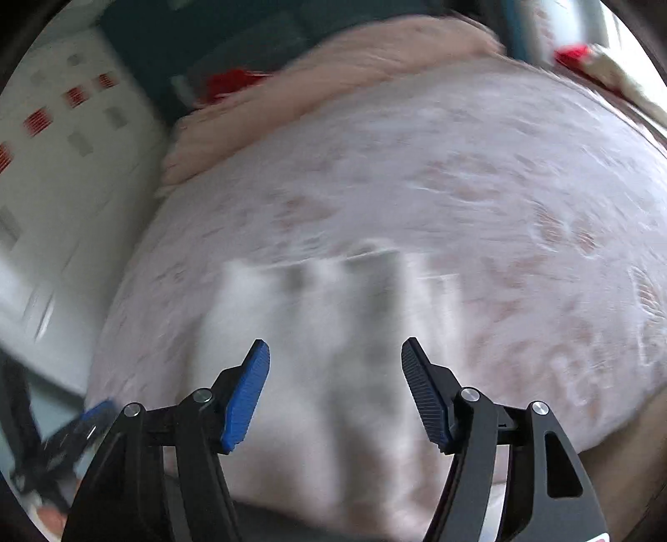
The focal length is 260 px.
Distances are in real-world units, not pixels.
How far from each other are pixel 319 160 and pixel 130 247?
1493mm

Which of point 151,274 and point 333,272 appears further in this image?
point 151,274

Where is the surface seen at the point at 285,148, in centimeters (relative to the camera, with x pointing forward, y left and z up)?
(65.4, 13.7, 36.8)

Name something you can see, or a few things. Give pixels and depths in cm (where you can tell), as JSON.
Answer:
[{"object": "white wardrobe", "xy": [63, 167]}, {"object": "garment", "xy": [334, 325], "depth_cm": 26.5}]

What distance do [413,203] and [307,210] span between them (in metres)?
0.181

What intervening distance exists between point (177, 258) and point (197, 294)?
0.212 meters

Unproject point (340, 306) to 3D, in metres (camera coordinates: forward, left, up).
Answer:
(0.275, -0.008, -0.033)

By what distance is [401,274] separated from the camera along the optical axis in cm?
26.7

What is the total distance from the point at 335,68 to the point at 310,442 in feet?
3.707

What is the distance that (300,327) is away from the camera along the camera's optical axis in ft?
0.922

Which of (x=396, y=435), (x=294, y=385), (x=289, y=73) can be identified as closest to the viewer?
(x=396, y=435)

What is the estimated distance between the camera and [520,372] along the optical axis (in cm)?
17.6

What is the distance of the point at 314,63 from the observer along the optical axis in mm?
782

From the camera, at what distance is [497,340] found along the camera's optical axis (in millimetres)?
203

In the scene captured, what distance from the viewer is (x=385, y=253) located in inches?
11.52

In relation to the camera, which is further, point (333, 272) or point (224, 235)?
point (224, 235)

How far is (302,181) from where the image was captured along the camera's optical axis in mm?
491

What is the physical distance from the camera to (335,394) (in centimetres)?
22.3
